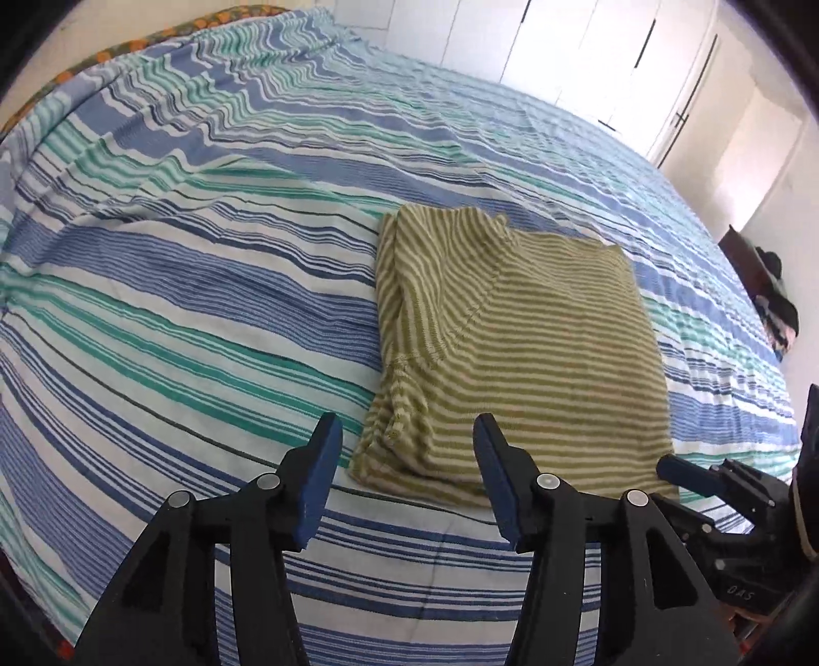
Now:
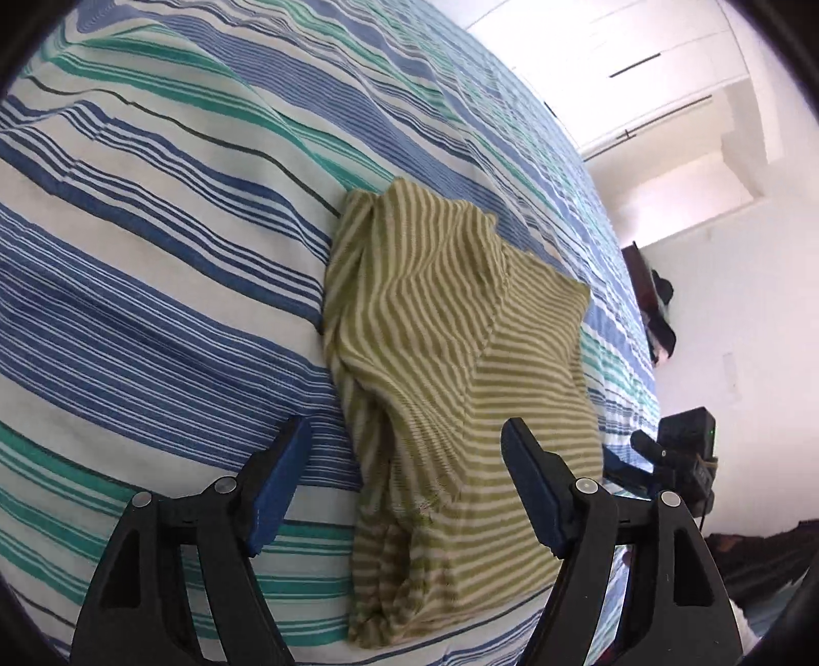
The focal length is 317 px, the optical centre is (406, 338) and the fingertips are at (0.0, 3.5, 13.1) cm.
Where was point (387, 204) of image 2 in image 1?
[398, 218]
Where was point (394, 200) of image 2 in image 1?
[402, 215]
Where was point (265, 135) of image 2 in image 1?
[328, 204]
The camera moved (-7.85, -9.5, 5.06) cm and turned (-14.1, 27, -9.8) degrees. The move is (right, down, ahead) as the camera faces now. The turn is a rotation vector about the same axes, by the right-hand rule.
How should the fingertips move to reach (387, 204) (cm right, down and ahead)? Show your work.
Match in image 1: (398, 218)
Lens distortion: small
Without the rotation = (398, 218) rotated by (14.1, -27, 9.8) degrees = (257, 78)
Disparity in x = 257 − 387 = -130 px
Pixels from centre = 257 − 406 = -149 px
Depth = (focal length × move right − pixels from centre × move ahead) / disparity = (317 × (-7.85) − (-149) × 5.06) / (-130) = (-2488.45 − (-753.94)) / (-130) = -1734.51 / (-130) = 13.3 cm
Right of the camera ≈ -0.8 cm
Down from the camera ≈ -6.1 cm
Offset = (right, down, depth) − fingertips = (-0.8, -6.1, 13.3) − (0.0, 3.5, 13.1) = (-0.8, -9.6, 0.2) cm
Between the fingers? no
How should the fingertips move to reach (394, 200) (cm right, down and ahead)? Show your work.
Match in image 1: (402, 215)
Lens distortion: small
Without the rotation = (402, 215) rotated by (14.1, -27, 9.8) degrees = (263, 76)
Disparity in x = 263 − 394 = -131 px
Pixels from centre = 263 − 406 = -143 px
Depth = (focal length × move right − pixels from centre × move ahead) / disparity = (317 × (-7.85) − (-143) × 5.06) / (-131) = (-2488.45 − (-723.58)) / (-131) = -1764.87 / (-131) = 13.5 cm
Right of the camera ≈ -0.5 cm
Down from the camera ≈ -6.3 cm
Offset = (right, down, depth) − fingertips = (-0.5, -6.3, 13.5) − (0.0, 3.5, 13.1) = (-0.5, -9.8, 0.4) cm
Between the fingers? no
